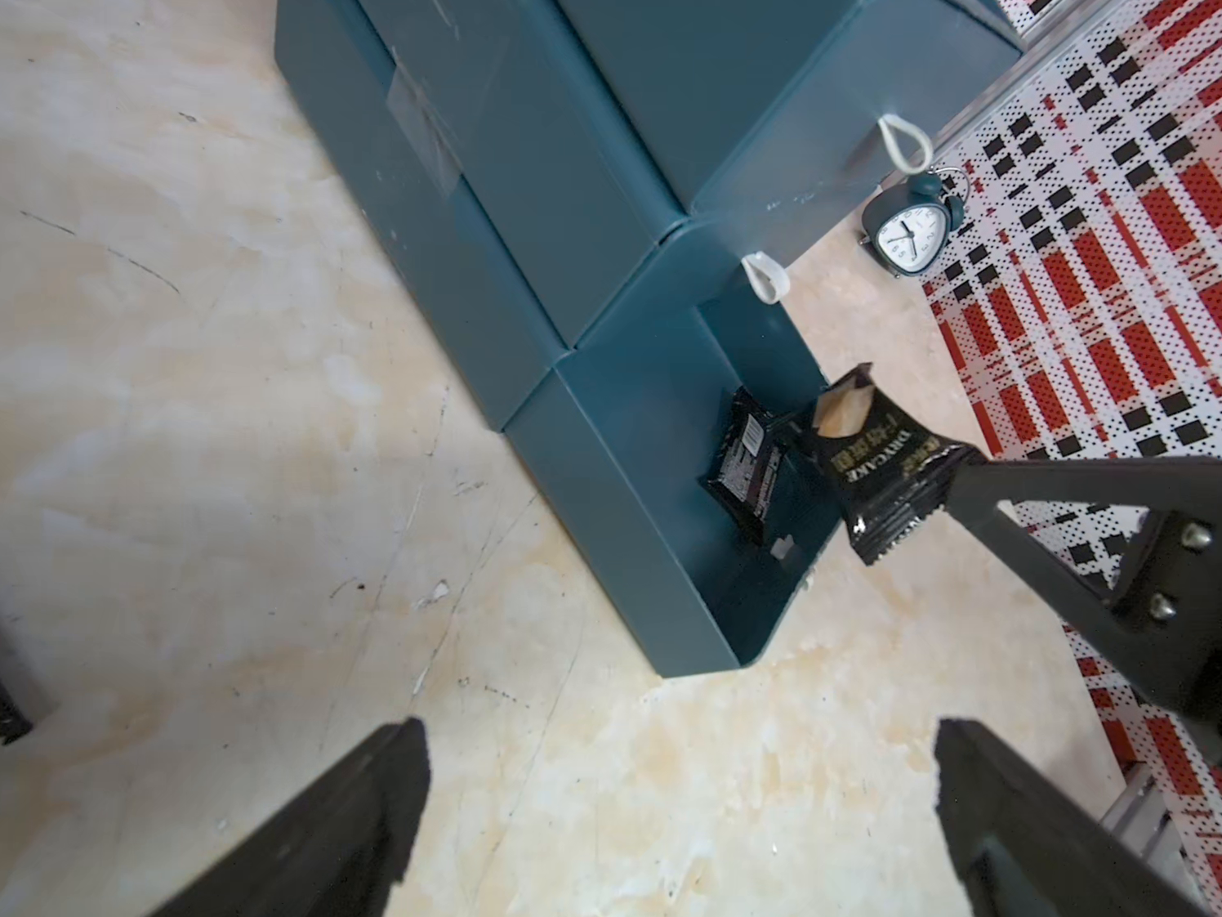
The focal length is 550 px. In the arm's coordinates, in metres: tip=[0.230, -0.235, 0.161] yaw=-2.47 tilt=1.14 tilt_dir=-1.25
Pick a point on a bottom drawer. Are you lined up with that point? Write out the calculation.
Bottom drawer: at (687, 602)
Going straight down, the gripper lands at: (423, 779)
Gap right in the picture ~ 0.077 m
Gap up in the picture ~ 0.060 m
Picture right, in the arm's axes = (cos(yaw), sin(yaw)) = (cos(-2.47), sin(-2.47)) = (-0.783, -0.622)
Picture up, in the arm's axes = (-sin(yaw), cos(yaw)) = (0.622, -0.783)
Move = gap right * picture right + gap up * picture up = 0.077 * (-0.783, -0.622) + 0.060 * (0.622, -0.783) = (-0.023, -0.095) m
New position = tip + move = (0.230, -0.235) + (-0.023, -0.095) = (0.207, -0.330) m
Length of the move = sqrt((-0.023)**2 + (-0.095)**2) = 0.098 m
Lined up (within 0.02 m)? 0.098 >= 0.02, so no
